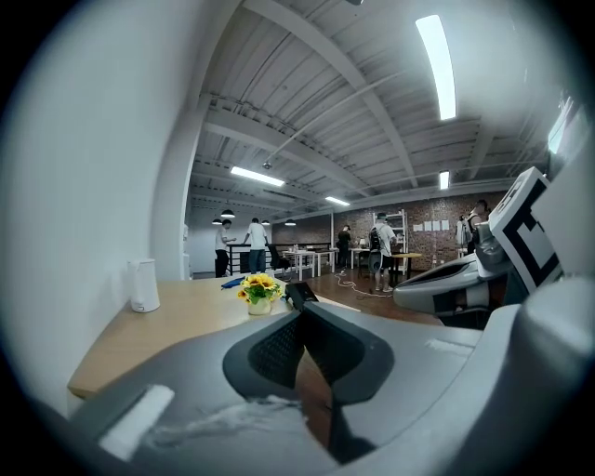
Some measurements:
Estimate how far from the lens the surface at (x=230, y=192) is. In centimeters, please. 484.1 centimeters
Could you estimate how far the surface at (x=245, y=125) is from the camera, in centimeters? 172.0 centimeters
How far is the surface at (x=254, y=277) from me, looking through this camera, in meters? 0.571 meters
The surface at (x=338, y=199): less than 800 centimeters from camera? yes
